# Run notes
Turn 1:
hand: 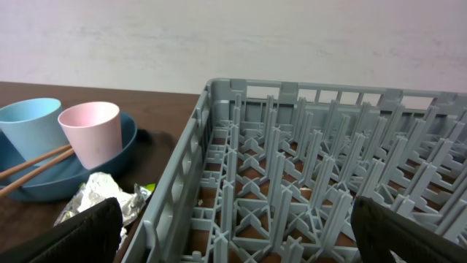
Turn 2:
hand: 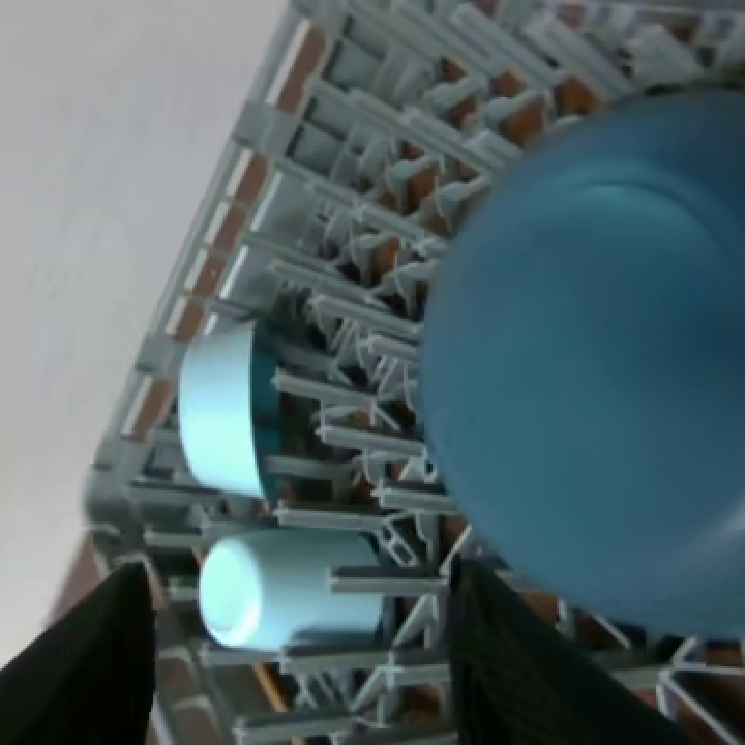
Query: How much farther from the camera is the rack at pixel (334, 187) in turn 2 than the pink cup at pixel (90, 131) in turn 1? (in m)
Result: 0.181
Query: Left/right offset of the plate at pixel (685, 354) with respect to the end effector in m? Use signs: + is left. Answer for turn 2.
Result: -0.123
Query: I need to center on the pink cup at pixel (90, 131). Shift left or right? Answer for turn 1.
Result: left
